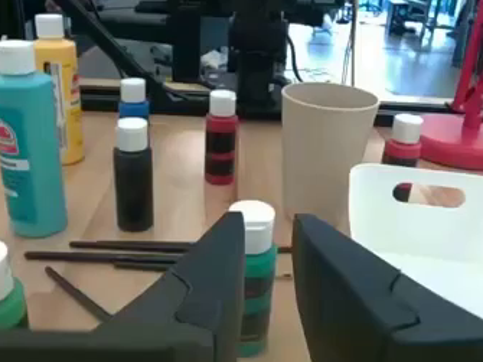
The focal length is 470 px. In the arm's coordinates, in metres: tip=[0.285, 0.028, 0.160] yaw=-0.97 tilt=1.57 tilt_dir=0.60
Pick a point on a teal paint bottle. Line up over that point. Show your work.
Teal paint bottle: at (258, 212)
Going straight down, the gripper lands: below the picture
Gap right in the picture ≈ 0.008 m
Gap up in the picture ≈ 0.152 m
Picture right, in the arm's axes = (cos(yaw), sin(yaw)) = (cos(-0.97), sin(-0.97)) = (0.565, -0.825)
Picture up, in the arm's axes = (-sin(yaw), cos(yaw)) = (0.825, 0.565)
Move = gap right × picture right + gap up × picture up = 0.008 × (0.565, -0.825) + 0.152 × (0.825, 0.565) = (0.130, 0.079) m
New position = tip + move = (0.285, 0.028) + (0.130, 0.079) = (0.415, 0.107) m
Distance to move = √(0.130² + 0.079²) = 0.152 m
Lined up to begin with (within 0.02 m)? 0.152 ≥ 0.02, so no
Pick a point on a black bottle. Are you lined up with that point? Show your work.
Black bottle: at (130, 152)
Going straight down, the gripper lands: below the picture
Gap right in the picture ≈ -0.092 m
Gap up in the picture ≈ 0.275 m
Picture right, in the arm's axes = (cos(yaw), sin(yaw)) = (cos(-0.97), sin(-0.97)) = (0.565, -0.825)
Picture up, in the arm's axes = (-sin(yaw), cos(yaw)) = (0.825, 0.565)
Move = gap right × picture right + gap up × picture up = -0.092 × (0.565, -0.825) + 0.275 × (0.825, 0.565) = (0.175, 0.231) m
New position = tip + move = (0.285, 0.028) + (0.175, 0.231) = (0.460, 0.259) m
Distance to move = √(0.175² + 0.231²) = 0.290 m
Lined up (within 0.02 m)? 0.290 ≥ 0.02, so no
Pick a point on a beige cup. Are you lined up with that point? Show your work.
Beige cup: at (329, 110)
Going straight down, the gripper lands: below the picture
Gap right in the picture ≈ 0.075 m
Gap up in the picture ≈ 0.297 m
Picture right, in the arm's axes = (cos(yaw), sin(yaw)) = (cos(-0.97), sin(-0.97)) = (0.565, -0.825)
Picture up, in the arm's axes = (-sin(yaw), cos(yaw)) = (0.825, 0.565)
Move = gap right × picture right + gap up × picture up = 0.075 × (0.565, -0.825) + 0.297 × (0.825, 0.565) = (0.287, 0.106) m
New position = tip + move = (0.285, 0.028) + (0.287, 0.106) = (0.572, 0.134) m
Distance to move = √(0.287² + 0.106²) = 0.306 m
Lined up (within 0.02 m)? 0.306 ≥ 0.02, so no
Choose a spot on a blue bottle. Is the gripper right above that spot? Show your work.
Blue bottle: at (22, 104)
Going straight down, the gripper lands: below the picture
Gap right in the picture ≈ -0.166 m
Gap up in the picture ≈ 0.250 m
Picture right, in the arm's axes = (cos(yaw), sin(yaw)) = (cos(-0.97), sin(-0.97)) = (0.565, -0.825)
Picture up, in the arm's axes = (-sin(yaw), cos(yaw)) = (0.825, 0.565)
Move = gap right × picture right + gap up × picture up = -0.166 × (0.565, -0.825) + 0.250 × (0.825, 0.565) = (0.112, 0.278) m
New position = tip + move = (0.285, 0.028) + (0.112, 0.278) = (0.397, 0.306) m
Distance to move = √(0.112² + 0.278²) = 0.300 m
Lined up (within 0.02 m)? 0.300 ≥ 0.02, so no
